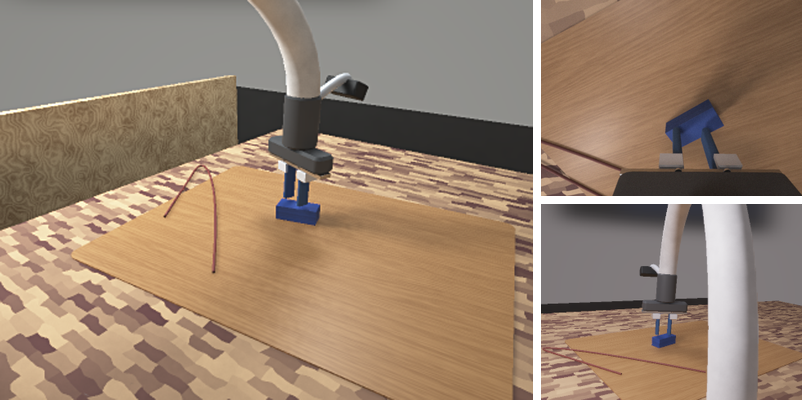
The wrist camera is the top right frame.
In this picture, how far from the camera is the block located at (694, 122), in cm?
Approx. 16.9 centimetres
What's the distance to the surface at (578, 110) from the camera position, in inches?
Approx. 7.5 inches
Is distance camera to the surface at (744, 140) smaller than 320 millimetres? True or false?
True
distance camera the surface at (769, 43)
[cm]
Approx. 15.7 centimetres
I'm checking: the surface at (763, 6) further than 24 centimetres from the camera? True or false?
False
